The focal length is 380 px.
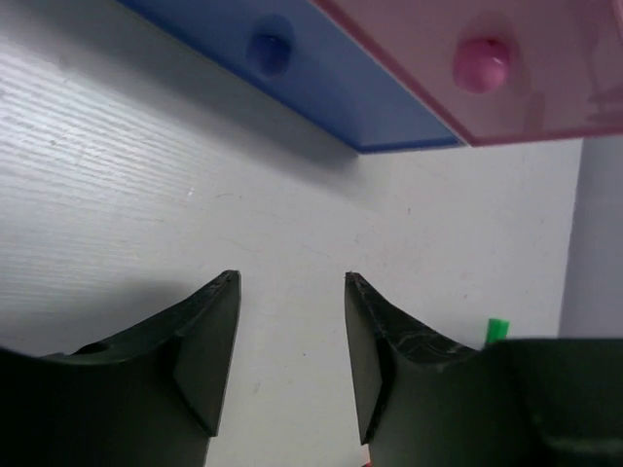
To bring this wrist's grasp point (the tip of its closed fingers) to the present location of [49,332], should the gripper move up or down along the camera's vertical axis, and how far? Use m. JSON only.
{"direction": "down", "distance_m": 0.023}

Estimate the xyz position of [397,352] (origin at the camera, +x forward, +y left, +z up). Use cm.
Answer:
(7.1, -1.7, -2.2)

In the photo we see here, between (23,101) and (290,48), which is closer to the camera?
(23,101)

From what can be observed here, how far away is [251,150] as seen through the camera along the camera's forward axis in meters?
0.216

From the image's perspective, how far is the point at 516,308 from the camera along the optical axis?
0.517m

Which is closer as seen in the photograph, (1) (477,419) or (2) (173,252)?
(1) (477,419)

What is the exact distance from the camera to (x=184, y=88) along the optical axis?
0.187 meters

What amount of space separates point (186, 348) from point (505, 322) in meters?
0.463

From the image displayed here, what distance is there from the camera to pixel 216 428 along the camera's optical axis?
119 millimetres

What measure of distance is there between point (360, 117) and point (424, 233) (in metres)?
0.164

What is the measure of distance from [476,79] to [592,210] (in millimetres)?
736

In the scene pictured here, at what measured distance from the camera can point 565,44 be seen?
0.119 meters

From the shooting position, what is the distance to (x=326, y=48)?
0.161 meters

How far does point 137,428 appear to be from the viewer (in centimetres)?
6.4

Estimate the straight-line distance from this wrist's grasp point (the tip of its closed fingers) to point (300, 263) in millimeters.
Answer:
98

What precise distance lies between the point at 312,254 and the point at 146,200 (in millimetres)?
113

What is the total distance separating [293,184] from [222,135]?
0.055 meters

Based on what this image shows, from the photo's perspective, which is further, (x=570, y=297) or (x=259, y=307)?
(x=570, y=297)

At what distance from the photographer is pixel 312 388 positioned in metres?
0.264

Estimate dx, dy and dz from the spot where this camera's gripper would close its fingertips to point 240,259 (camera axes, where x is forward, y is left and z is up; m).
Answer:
(0.068, 0.031, 0.004)

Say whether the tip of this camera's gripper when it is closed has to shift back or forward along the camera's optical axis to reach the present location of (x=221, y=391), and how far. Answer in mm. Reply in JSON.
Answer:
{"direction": "back", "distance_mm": 30}

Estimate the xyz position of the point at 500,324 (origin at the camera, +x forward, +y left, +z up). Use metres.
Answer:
(0.450, -0.234, -0.104)

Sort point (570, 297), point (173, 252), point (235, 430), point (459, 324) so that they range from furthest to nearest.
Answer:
1. point (570, 297)
2. point (459, 324)
3. point (235, 430)
4. point (173, 252)

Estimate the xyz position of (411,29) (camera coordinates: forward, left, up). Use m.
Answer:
(0.130, -0.037, 0.072)

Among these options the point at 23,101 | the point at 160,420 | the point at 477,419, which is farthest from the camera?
the point at 23,101

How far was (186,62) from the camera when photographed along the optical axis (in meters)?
0.187

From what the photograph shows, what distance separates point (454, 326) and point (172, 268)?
12.27 inches
